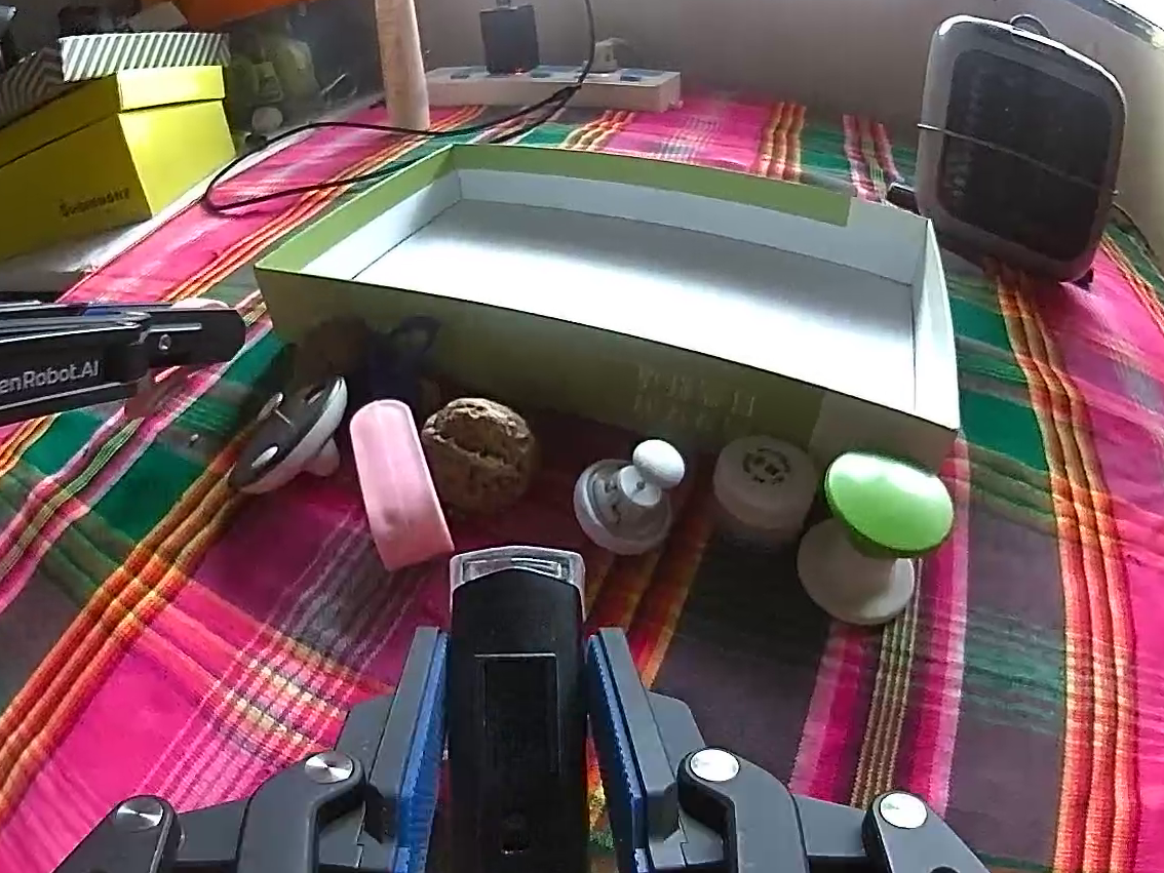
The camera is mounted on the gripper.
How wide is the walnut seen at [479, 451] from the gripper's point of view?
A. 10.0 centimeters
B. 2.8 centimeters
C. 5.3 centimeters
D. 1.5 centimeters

B. 2.8 centimeters

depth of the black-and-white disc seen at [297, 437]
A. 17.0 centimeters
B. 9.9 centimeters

A. 17.0 centimeters

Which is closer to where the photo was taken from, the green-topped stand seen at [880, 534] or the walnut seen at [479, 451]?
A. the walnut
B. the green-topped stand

B. the green-topped stand

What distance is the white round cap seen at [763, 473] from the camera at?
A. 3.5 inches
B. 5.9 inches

B. 5.9 inches

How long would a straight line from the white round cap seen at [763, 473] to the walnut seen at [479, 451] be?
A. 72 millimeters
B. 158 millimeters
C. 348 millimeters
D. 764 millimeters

A. 72 millimeters

